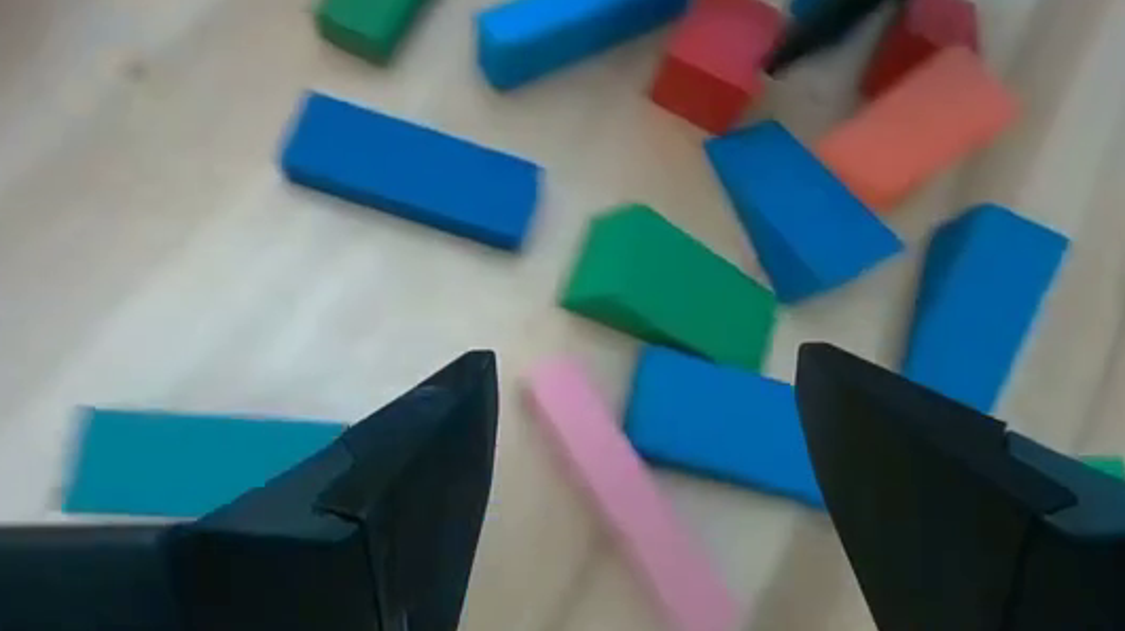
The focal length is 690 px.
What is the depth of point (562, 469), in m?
0.188
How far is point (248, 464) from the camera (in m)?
0.163
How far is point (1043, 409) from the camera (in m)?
0.218
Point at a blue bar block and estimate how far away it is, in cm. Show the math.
Pixel: (365, 155)
Edges: (291, 132), (533, 210)
Size in the image = √((533 - 291)² + (210 - 132)²) = 254 px
True size ≈ 7.1 cm
Depth = focal length × true size / size in the image = 690 × 7.1 / 254 = 19.3 cm
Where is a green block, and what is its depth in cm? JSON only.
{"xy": [651, 286], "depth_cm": 18.8}
